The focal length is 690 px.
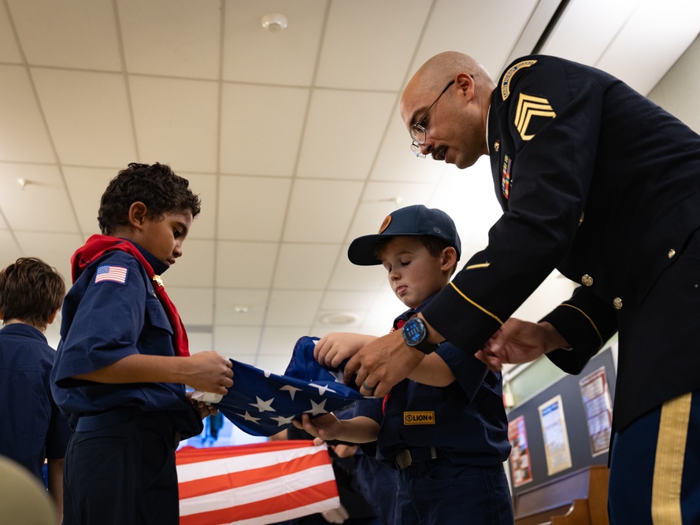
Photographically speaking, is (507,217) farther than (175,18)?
No

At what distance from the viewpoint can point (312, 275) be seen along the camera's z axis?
23.4ft

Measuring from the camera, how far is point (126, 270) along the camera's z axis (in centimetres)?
166

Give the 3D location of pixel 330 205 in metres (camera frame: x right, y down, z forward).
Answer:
(-0.17, -0.49, 5.86)

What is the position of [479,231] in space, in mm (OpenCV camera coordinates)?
(1189, -290, 6329)

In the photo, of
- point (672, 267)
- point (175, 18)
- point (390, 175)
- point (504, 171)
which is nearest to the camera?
point (672, 267)

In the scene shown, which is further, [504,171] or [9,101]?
[9,101]

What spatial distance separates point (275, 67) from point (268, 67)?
4cm

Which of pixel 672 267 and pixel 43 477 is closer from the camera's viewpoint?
pixel 672 267

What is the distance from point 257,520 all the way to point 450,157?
2069 millimetres

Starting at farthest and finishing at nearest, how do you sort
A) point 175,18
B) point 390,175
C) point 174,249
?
1. point 390,175
2. point 175,18
3. point 174,249

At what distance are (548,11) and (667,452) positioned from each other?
3390mm

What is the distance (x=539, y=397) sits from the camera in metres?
7.44

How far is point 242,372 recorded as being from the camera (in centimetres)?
160

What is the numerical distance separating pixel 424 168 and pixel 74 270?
386cm

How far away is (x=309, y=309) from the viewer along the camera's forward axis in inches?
315

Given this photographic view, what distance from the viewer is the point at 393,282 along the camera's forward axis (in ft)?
6.58

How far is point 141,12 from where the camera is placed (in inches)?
150

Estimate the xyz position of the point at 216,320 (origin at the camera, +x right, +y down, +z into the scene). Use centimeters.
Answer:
(-159, 70, 825)

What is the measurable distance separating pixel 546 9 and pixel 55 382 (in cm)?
341

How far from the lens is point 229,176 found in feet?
17.8

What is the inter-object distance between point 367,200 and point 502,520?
4.34 meters

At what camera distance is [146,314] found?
1.71m
